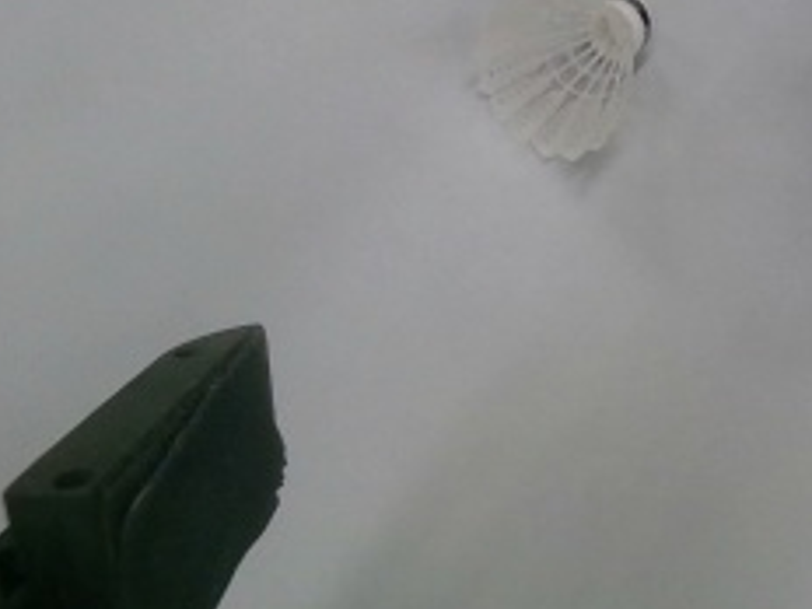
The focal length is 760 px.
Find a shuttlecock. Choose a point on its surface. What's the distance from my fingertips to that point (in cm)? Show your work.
Where the fingertips would meet: pixel (570, 368), depth ~ 11.4 cm
Shuttlecock: pixel (568, 64), depth ~ 31.5 cm
Forward = object depth - fingertip depth = 31.5 - 11.4 = 20.1 cm
Right of the fingertips ~ 1.7 cm
Down from the fingertips ~ -11.3 cm
Straight-line distance = sqrt(forward**2 + right**2 + down**2) = sqrt(20.1**2 + 1.7**2 + (-11.3)**2) = 23.1 cm
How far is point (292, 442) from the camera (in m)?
0.235
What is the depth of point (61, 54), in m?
0.255
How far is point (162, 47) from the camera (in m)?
0.267
